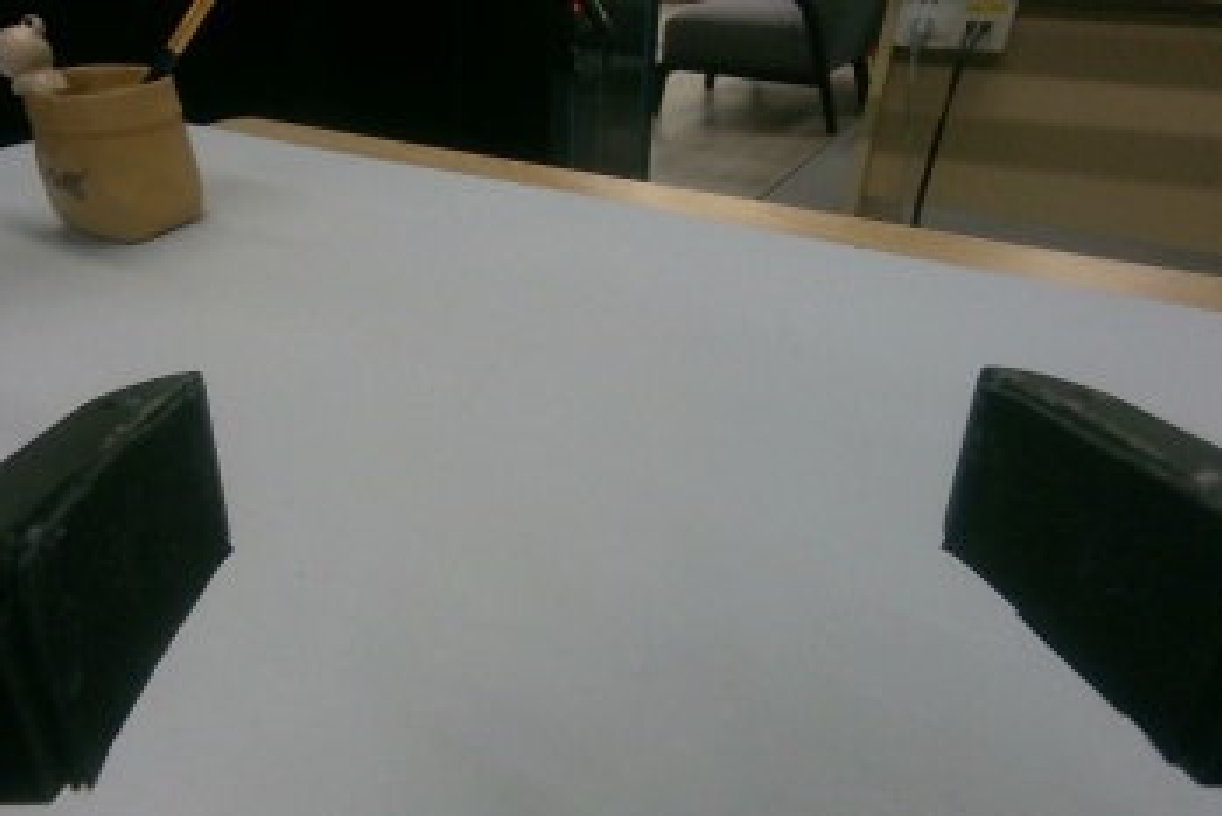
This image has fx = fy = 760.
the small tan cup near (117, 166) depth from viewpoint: 0.390 m
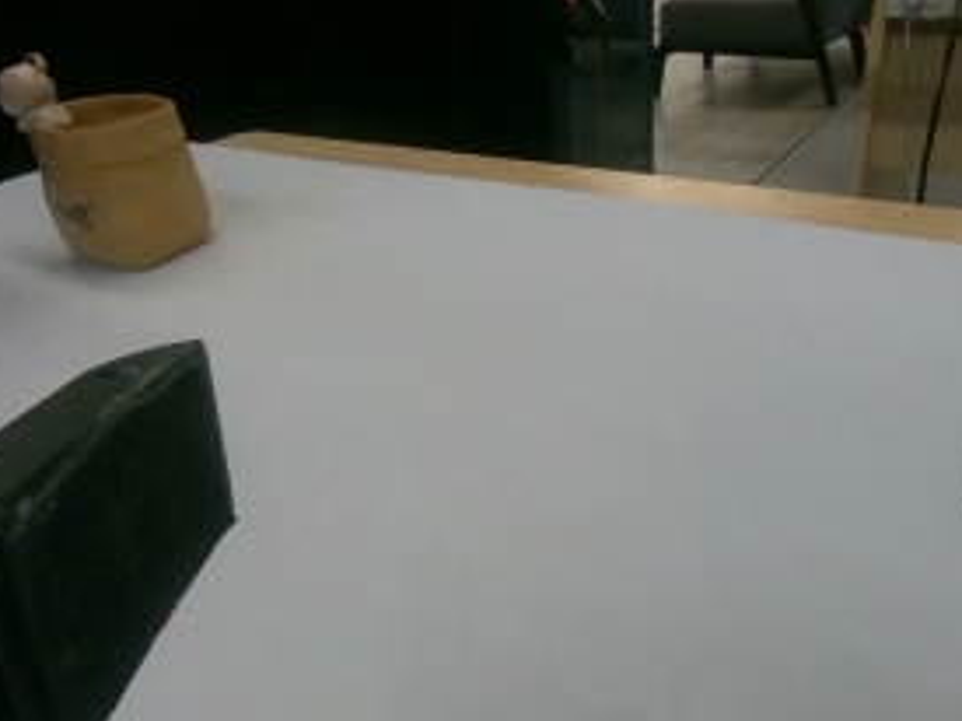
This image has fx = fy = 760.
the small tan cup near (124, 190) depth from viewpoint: 0.391 m
